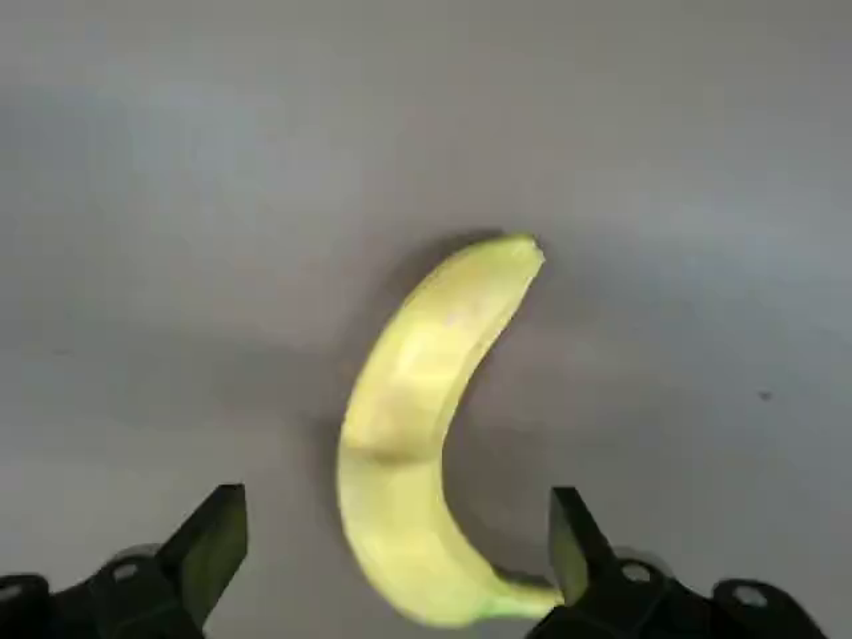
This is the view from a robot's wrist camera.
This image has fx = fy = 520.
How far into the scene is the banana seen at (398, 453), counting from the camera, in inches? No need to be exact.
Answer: 8
